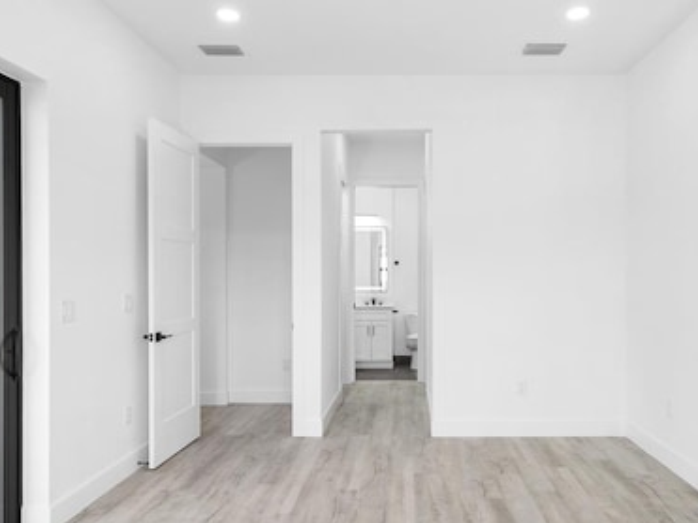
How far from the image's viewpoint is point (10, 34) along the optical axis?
285 cm

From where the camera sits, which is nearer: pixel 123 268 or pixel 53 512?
pixel 53 512

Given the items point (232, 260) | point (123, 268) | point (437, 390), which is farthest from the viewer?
point (232, 260)

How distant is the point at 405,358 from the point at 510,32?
18.4ft

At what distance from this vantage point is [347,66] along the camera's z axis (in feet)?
14.7

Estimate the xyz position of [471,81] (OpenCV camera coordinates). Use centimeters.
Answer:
(95, -137, 461)

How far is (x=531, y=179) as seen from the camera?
4530mm

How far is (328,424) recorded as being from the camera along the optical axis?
4914 mm

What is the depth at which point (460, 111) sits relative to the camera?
4604mm

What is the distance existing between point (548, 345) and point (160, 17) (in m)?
3.45

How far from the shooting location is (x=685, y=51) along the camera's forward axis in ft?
11.5

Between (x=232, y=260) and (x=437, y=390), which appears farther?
(x=232, y=260)

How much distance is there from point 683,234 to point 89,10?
3624 mm

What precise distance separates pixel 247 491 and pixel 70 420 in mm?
1012

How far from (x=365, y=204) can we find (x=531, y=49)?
497 centimetres

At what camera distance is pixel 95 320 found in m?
3.42

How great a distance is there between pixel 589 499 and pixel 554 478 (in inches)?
14.1

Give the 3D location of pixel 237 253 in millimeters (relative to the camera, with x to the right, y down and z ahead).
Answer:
(-1075, -71, 6038)

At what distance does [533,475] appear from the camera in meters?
3.54

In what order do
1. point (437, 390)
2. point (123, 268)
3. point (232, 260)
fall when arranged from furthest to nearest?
point (232, 260) > point (437, 390) > point (123, 268)

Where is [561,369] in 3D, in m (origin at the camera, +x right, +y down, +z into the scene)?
(1.65, 0.84, 4.43)

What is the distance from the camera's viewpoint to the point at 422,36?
153 inches

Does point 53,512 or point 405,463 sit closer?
point 53,512
